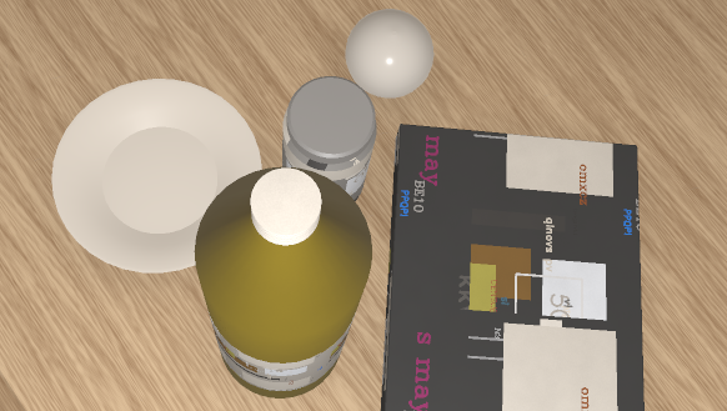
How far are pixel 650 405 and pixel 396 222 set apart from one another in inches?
8.92

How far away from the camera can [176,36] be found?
2.595 ft

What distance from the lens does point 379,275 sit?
29.37 inches

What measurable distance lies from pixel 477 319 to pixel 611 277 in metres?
0.104

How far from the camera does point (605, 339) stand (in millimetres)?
714

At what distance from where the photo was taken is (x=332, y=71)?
0.793 metres

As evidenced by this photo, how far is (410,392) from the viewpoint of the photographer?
69.1 cm

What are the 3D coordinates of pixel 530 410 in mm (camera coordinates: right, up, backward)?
(114, -140, -694)

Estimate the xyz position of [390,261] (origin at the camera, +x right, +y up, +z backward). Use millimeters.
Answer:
(20, -41, -737)

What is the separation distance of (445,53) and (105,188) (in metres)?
0.282

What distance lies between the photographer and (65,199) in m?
0.727

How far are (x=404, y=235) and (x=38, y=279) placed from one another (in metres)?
0.261

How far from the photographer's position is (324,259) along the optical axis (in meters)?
0.466

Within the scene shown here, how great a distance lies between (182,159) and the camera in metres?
0.757

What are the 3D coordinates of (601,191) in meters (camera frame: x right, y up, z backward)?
(0.176, 0.010, -0.748)

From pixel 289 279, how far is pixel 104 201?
0.320 metres

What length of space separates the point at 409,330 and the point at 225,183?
0.573ft

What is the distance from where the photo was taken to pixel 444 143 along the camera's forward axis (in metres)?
0.749
